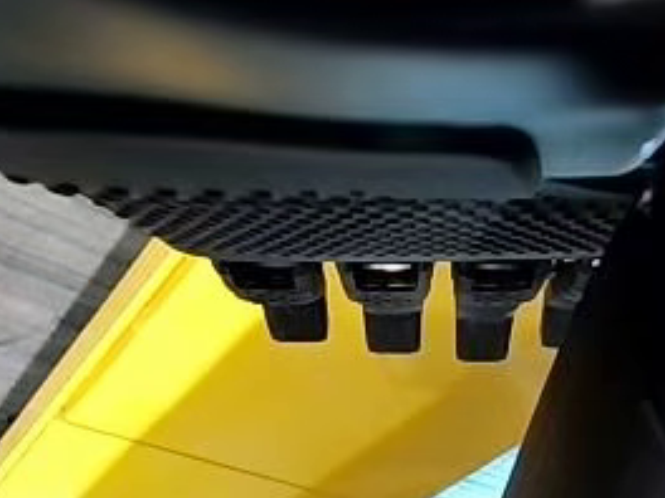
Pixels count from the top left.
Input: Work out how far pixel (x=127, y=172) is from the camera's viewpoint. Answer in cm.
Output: 7.1 centimeters.
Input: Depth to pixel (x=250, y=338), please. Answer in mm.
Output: 662 millimeters.
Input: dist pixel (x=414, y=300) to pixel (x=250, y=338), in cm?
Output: 53.9 centimeters.
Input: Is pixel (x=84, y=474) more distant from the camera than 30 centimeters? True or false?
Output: True.
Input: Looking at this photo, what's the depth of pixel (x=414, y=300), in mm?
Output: 135 millimeters.
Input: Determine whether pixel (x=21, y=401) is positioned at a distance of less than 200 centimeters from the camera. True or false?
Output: True.
